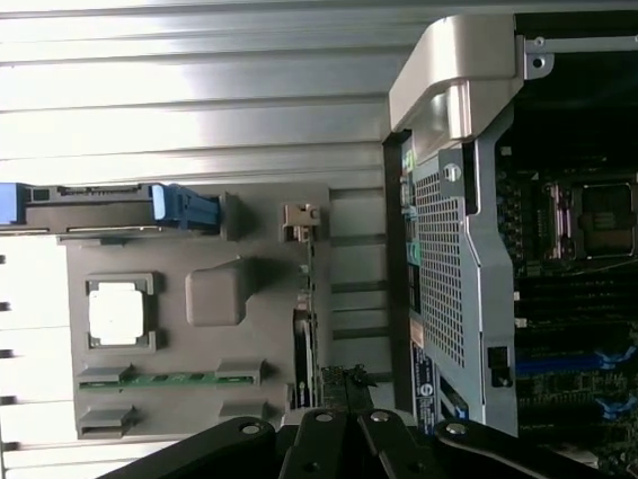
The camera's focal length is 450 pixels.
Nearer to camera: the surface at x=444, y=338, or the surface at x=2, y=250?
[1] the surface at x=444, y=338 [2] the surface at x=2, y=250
1

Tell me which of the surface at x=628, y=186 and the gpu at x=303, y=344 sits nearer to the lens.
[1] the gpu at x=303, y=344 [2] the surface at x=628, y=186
1

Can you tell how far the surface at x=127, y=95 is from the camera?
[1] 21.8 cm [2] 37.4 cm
2

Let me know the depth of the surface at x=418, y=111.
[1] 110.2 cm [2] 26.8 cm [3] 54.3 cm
2

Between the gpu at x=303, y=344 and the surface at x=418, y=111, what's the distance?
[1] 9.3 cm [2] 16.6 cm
2

